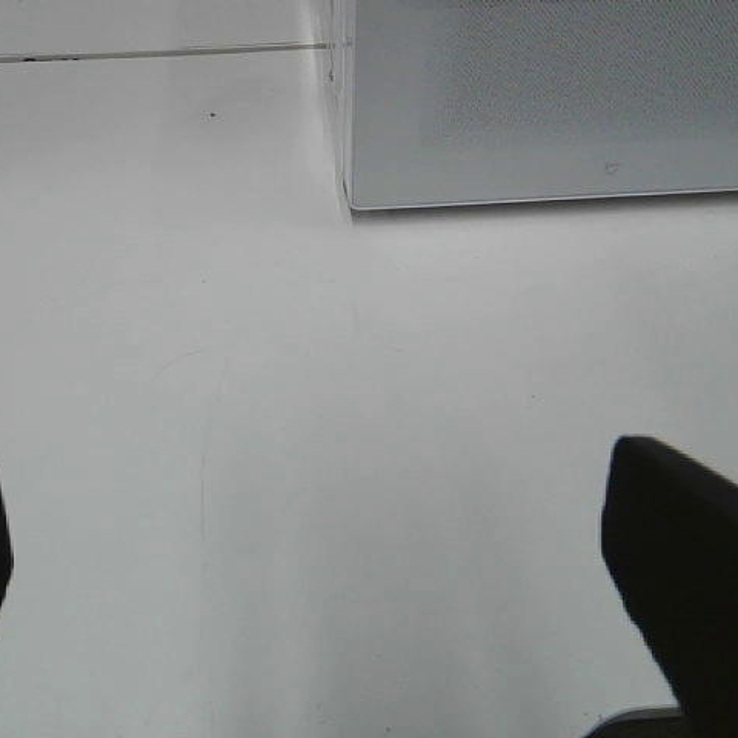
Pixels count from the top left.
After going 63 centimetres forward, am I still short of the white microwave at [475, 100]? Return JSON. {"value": false}
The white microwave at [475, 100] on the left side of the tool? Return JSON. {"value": false}
